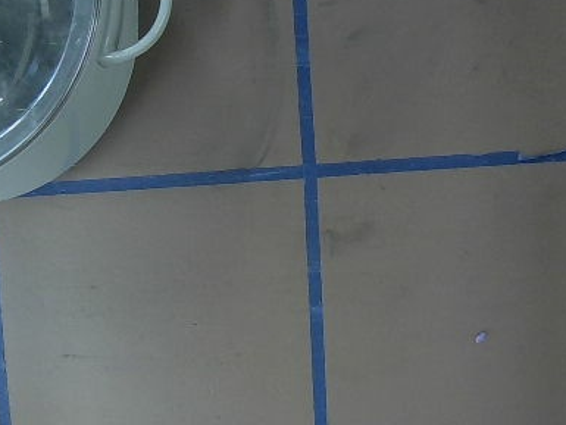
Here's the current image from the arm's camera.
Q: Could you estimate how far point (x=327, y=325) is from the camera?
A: 20.2 in.
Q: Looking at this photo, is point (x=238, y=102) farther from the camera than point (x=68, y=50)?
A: Yes.
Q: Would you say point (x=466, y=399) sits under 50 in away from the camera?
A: Yes.
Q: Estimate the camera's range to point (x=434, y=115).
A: 20.1 in.
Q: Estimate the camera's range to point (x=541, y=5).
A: 20.2 in.
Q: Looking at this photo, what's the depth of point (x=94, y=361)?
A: 19.8 in.
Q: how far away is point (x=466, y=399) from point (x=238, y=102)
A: 11.1 in.
